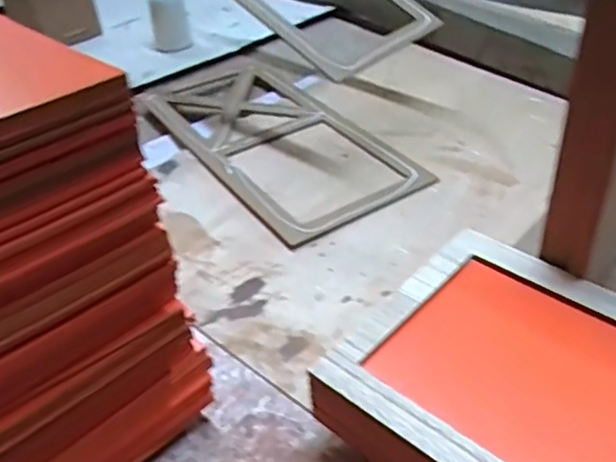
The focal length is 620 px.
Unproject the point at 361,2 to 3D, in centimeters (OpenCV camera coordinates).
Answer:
(9.7, -41.5, 112.5)

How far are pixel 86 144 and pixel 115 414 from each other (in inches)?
7.27

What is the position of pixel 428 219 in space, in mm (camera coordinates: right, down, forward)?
(125, -12, 646)

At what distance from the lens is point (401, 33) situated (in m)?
0.74

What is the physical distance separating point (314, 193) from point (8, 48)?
1.331ft

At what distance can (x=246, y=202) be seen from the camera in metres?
0.69

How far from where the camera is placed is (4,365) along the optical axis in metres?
0.31

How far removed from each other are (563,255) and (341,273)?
201 millimetres

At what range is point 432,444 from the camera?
1.189 feet

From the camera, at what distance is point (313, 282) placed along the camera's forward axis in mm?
578

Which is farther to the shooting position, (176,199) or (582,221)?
(176,199)

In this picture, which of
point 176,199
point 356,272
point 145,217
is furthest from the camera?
point 176,199

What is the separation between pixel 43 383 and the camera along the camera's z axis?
340 mm

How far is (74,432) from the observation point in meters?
0.38

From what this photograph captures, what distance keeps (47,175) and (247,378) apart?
10.57 inches

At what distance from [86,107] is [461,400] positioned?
0.38m

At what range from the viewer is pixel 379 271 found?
0.59 meters

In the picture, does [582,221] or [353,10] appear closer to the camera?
[582,221]

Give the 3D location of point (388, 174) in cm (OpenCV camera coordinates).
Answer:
(9.2, -6.5, 70.8)

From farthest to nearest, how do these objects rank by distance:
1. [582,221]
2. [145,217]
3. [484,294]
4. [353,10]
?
[353,10], [484,294], [582,221], [145,217]

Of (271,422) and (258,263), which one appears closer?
(271,422)

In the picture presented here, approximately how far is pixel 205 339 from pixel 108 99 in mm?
277

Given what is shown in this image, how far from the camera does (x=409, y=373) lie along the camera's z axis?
516 mm
